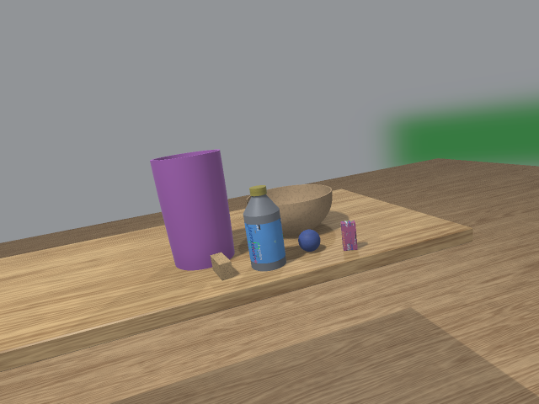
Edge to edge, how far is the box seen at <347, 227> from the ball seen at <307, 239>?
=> 4.1 centimetres
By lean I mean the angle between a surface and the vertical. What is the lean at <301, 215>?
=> 15°
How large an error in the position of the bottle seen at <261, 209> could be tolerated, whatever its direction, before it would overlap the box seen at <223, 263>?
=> 4.0 centimetres
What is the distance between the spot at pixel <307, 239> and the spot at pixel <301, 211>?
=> 8.1 centimetres
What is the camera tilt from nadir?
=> 77°
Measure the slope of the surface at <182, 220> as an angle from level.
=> 88°
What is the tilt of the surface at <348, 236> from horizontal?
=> 90°
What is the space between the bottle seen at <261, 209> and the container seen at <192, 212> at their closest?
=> 5.4 centimetres
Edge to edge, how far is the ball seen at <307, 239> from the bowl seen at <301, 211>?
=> 4.3 centimetres
